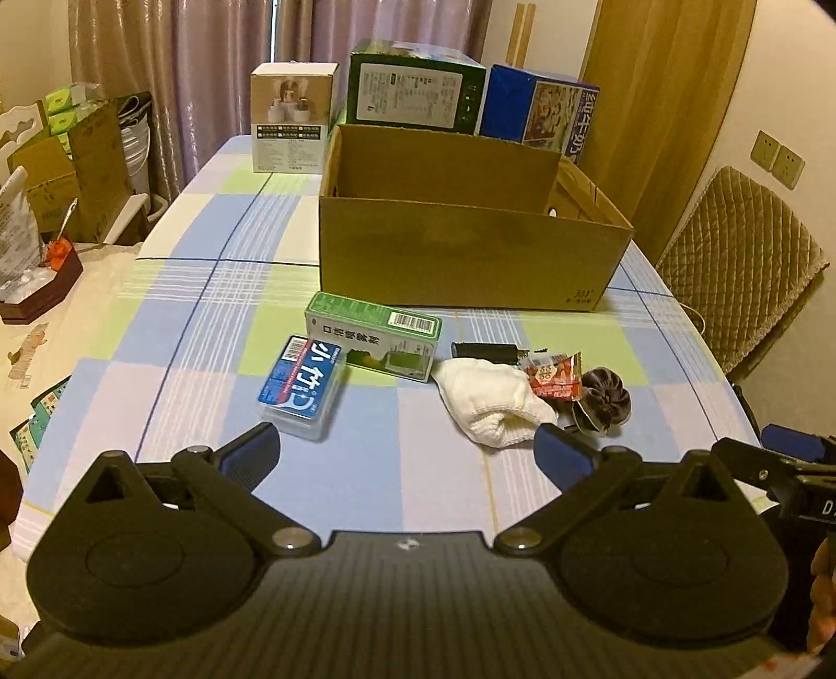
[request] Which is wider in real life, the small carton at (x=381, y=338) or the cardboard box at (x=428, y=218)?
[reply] the cardboard box
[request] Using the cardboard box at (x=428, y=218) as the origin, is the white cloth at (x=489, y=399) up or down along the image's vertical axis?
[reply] down
